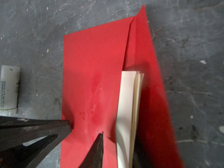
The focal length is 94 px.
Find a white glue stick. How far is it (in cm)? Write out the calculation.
Position in the image: (9, 88)
Edge pixels: (7, 109), (10, 66)
Size in the image = √((10 − 7)² + (109 − 66)²) = 43 px
Actual size ≈ 8.3 cm
Distance from the camera = focal length × actual size ÷ size in the image = 94 × 8.3 ÷ 43 = 18.1 cm
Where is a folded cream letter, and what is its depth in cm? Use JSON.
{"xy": [128, 101], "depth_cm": 8.6}
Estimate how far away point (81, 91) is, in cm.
12.5
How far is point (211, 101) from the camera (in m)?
0.07
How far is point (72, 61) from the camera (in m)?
0.13
